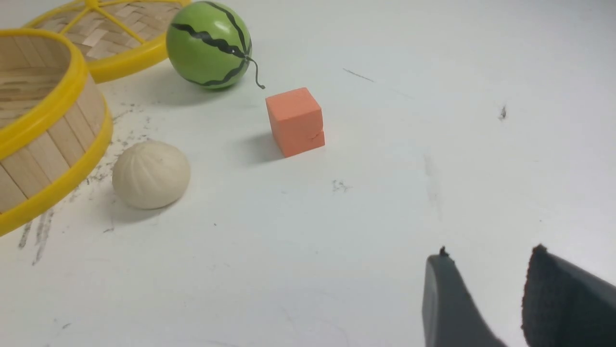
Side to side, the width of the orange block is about 4.1 cm.
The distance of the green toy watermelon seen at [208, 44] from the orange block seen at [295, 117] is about 11.6 cm.
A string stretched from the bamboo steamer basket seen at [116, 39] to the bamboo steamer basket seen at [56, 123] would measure 19.9 cm.
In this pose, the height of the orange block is 3.6 cm.
